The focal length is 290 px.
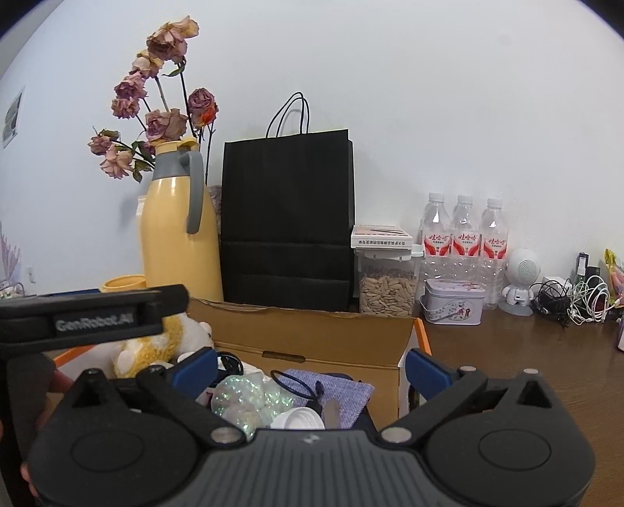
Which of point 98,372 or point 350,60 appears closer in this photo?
point 98,372

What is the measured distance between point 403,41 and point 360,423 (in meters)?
0.714

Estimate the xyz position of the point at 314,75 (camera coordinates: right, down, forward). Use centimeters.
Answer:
(0.3, -45.6, 52.6)

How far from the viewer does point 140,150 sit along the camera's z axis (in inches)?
20.53

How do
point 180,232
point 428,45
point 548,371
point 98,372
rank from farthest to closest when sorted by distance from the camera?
1. point 428,45
2. point 180,232
3. point 548,371
4. point 98,372

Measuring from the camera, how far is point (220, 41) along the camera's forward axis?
536mm

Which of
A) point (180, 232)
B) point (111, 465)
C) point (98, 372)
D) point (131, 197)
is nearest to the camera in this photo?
point (111, 465)

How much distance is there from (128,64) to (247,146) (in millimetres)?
663

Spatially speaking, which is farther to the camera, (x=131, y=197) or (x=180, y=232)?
(x=131, y=197)

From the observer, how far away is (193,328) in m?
0.310

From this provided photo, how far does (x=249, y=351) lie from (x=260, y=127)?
1.601 feet

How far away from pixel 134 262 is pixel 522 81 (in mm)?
1154

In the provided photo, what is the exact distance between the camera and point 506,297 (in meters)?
0.518

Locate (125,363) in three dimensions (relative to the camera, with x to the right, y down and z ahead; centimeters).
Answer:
(-18.5, 8.1, 23.5)

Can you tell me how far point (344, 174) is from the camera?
45.9 centimetres

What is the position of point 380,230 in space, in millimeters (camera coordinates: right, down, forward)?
(119, -90, 496)

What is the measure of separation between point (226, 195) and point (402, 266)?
0.356 metres

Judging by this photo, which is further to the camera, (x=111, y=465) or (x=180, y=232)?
(x=180, y=232)

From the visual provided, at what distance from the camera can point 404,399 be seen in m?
0.256

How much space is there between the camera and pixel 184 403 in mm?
67

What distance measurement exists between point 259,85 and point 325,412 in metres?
0.671

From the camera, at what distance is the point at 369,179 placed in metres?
0.566

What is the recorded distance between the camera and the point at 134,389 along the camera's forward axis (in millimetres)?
75
